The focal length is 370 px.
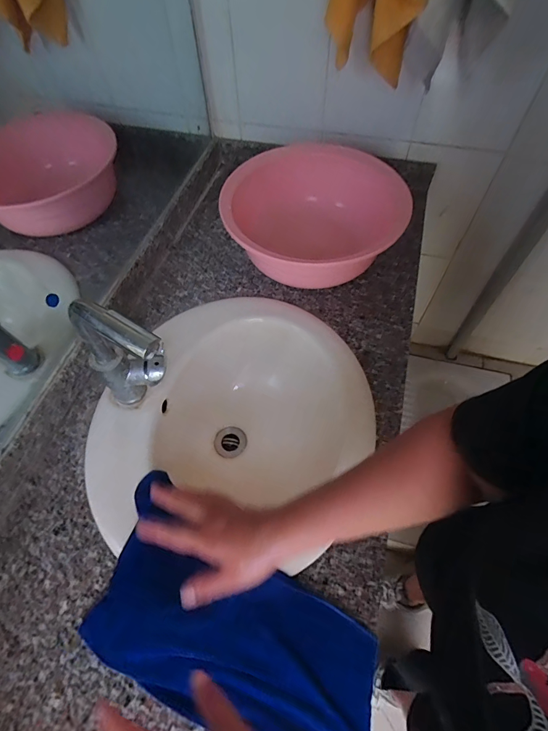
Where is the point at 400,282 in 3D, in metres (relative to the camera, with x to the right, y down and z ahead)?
(0.254, -0.166, 0.732)

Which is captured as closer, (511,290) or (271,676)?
(271,676)

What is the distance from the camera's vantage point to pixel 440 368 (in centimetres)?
130.6

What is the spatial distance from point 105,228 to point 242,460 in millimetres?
591

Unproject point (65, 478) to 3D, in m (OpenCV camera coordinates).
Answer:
(-0.306, 0.166, 0.537)

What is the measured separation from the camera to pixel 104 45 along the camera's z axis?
77.7 centimetres

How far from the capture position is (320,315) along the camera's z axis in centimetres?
68.4

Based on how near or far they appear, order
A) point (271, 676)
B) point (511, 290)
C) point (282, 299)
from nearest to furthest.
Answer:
point (271, 676) < point (282, 299) < point (511, 290)

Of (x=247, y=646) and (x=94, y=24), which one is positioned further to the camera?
(x=94, y=24)

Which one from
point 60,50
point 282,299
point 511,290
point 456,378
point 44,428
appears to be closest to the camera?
point 44,428

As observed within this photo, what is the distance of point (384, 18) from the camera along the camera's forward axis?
2.070 feet

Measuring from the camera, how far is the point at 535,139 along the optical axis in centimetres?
81.3

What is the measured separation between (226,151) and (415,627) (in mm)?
1340

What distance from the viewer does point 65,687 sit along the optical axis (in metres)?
0.416

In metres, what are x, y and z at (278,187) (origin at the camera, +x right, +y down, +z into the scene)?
(0.008, -0.376, 0.773)

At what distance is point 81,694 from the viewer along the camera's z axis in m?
0.412

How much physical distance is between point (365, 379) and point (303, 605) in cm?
33.7

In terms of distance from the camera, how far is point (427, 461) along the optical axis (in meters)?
0.372

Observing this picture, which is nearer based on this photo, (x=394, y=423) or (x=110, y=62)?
(x=394, y=423)

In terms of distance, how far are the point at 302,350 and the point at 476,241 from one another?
722 millimetres

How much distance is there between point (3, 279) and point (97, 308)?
503mm

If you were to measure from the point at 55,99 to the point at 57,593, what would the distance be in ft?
3.473

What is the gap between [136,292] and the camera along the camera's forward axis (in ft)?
2.294
